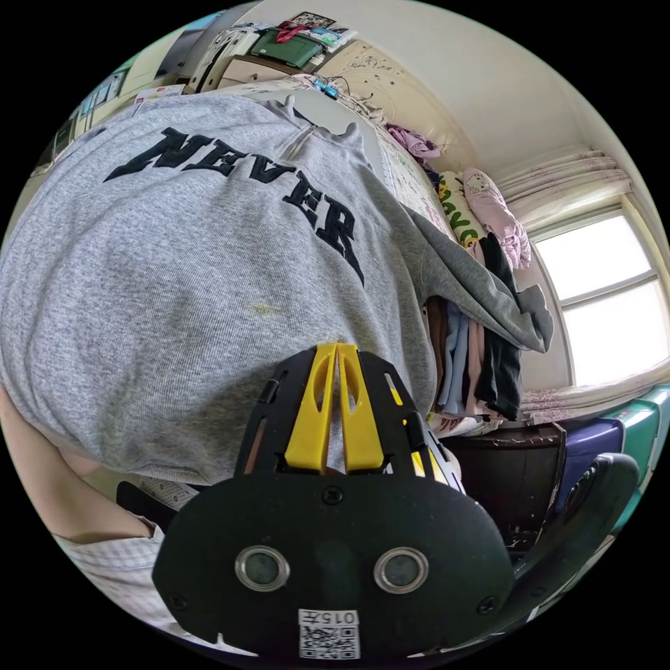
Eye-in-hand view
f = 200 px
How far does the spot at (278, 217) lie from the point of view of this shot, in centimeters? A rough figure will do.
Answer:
16cm.
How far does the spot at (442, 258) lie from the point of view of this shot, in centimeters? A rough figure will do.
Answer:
30cm.
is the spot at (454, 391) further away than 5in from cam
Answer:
Yes.
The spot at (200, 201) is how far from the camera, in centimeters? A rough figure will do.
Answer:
12cm.
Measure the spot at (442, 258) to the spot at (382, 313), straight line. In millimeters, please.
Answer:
180mm.
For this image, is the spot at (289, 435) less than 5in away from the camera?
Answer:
Yes.
